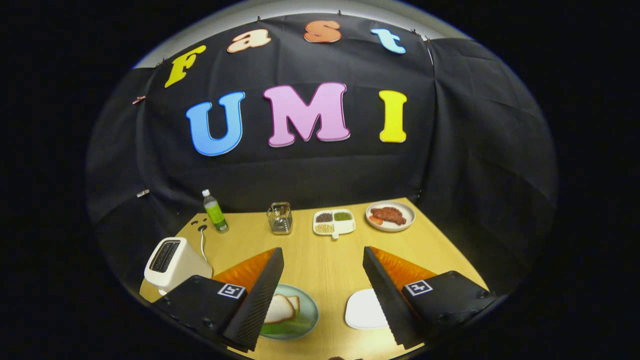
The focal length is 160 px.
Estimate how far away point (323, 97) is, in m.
0.607
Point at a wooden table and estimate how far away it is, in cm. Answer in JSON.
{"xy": [320, 270], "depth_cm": 41.4}
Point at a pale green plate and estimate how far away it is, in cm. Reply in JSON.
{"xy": [311, 306], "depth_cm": 28.0}
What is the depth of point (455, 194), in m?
0.733
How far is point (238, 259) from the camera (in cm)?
44.7
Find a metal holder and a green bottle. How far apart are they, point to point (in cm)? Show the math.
Metal holder: pixel (280, 218), depth ≈ 58.1 cm
Green bottle: pixel (215, 212), depth ≈ 55.5 cm
Offset across the image ≈ 28.1 cm
Depth offset = 58.1 - 55.5 = 2.6 cm
Straight-line distance = √(offset across the image² + depth offset²) = √(28.1² + 2.6²) = 28.2 cm
